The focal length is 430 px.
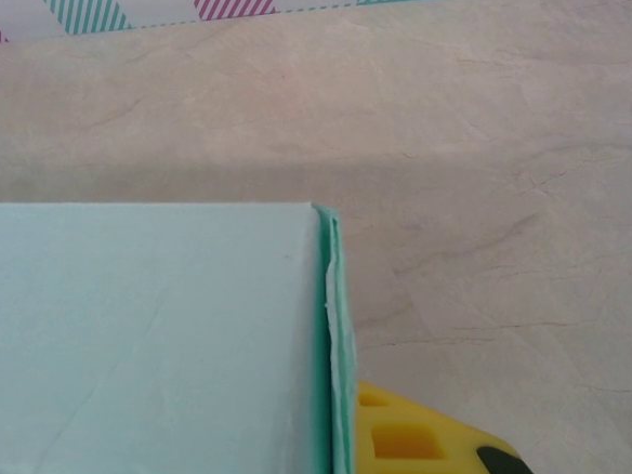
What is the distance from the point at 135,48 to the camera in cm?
44.8

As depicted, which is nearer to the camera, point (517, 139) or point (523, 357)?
point (523, 357)

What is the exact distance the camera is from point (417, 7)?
1.287 feet

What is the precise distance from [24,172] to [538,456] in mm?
436

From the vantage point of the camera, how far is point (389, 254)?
0.871 ft

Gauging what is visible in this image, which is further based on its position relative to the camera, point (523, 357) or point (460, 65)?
point (460, 65)

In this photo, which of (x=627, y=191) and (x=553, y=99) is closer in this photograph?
(x=627, y=191)

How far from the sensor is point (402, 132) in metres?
0.316

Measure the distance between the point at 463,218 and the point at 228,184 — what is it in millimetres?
170

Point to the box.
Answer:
[336,349]

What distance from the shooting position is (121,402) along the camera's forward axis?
0.148 feet

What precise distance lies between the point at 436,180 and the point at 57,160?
1.063ft

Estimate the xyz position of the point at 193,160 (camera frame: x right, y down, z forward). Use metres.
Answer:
(-0.099, -0.061, 0.344)

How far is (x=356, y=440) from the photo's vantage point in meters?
0.066

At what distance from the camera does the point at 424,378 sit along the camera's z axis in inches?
8.79

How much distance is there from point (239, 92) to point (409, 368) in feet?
0.903

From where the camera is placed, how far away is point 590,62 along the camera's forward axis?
317 mm

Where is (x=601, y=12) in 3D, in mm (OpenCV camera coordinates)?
(232, -182, 342)
